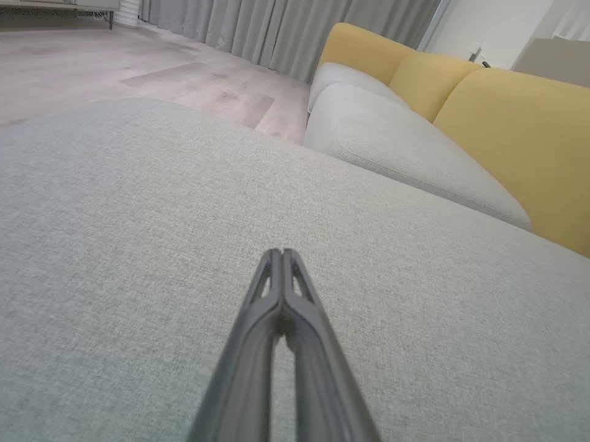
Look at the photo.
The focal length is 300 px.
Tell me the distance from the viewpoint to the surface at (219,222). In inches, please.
9.0 inches

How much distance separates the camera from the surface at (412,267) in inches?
10.4 inches

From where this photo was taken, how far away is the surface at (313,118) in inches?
48.2 inches

